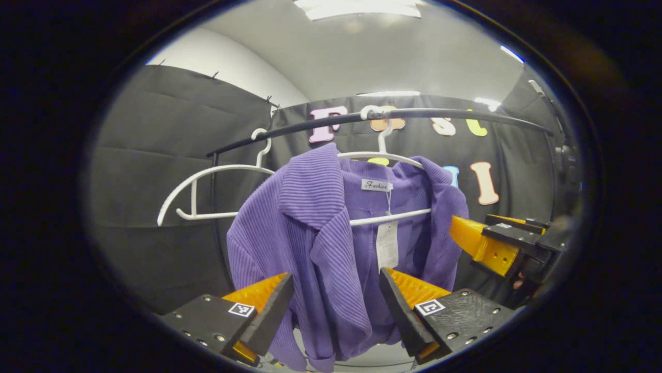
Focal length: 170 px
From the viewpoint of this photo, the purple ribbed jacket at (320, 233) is 5.7 inches away.
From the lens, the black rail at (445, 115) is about 8.0 inches away.
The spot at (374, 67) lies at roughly 66.9 inches from the camera.
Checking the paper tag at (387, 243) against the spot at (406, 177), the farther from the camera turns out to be the spot at (406, 177).
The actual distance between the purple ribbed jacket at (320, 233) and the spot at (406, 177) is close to 7.9 inches.
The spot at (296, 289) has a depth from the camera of 5.8 inches.
